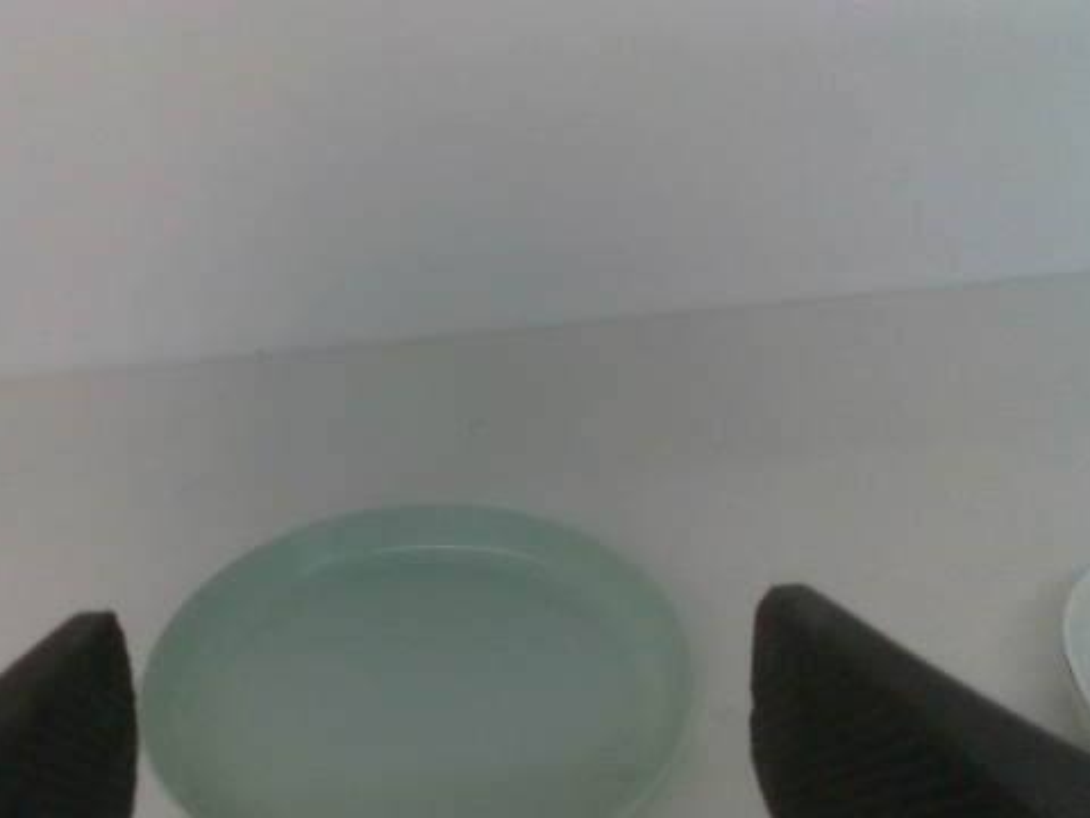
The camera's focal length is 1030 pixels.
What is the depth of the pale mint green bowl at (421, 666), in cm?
35.6
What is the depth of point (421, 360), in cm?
63.9
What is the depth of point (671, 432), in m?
0.531
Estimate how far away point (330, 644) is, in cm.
38.9
